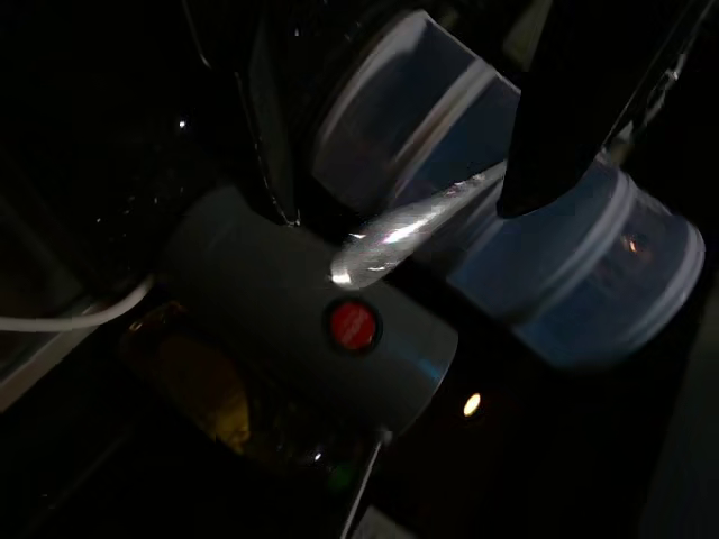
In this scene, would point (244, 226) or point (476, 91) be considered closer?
point (244, 226)

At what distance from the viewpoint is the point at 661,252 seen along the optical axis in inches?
17.56

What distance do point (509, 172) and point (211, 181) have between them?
0.984 feet

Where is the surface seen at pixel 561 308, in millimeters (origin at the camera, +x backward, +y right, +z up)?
(-464, 208, -31)

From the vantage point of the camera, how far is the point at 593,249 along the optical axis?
1.453 feet

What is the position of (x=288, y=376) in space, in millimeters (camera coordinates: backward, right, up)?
(-359, -59, -79)

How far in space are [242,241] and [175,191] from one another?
0.060 m

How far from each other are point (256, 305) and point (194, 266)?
57 mm

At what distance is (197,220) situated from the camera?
1.126ft

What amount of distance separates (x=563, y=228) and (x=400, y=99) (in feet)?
0.699

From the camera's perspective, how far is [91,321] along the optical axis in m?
0.347

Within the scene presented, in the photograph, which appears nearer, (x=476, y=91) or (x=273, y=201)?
(x=273, y=201)

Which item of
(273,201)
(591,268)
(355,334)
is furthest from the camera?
(591,268)

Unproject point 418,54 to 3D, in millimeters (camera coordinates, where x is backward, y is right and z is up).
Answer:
(-481, 62, 244)

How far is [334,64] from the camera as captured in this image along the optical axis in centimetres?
40.9

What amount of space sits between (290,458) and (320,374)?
14.6 centimetres

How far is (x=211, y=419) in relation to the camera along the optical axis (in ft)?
1.399

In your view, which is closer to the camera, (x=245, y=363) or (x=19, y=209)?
(x=19, y=209)

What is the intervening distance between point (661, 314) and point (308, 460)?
1.246ft

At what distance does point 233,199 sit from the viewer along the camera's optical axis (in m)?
0.361

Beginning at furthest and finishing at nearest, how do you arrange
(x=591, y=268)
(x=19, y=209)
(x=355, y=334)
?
(x=591, y=268)
(x=355, y=334)
(x=19, y=209)

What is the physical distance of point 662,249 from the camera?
44.7 centimetres

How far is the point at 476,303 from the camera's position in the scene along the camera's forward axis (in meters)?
0.497
